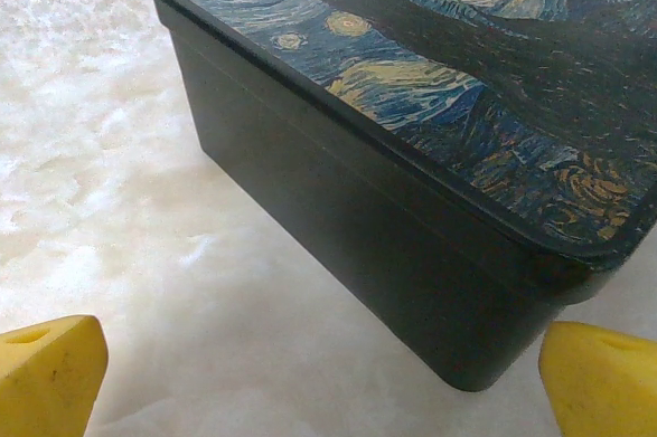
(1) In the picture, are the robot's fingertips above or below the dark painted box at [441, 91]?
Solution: below
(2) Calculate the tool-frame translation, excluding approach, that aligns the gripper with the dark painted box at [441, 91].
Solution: right: 0.032 m, then up: 0.042 m
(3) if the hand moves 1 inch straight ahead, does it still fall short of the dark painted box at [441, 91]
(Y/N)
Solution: Y
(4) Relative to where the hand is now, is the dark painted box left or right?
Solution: right
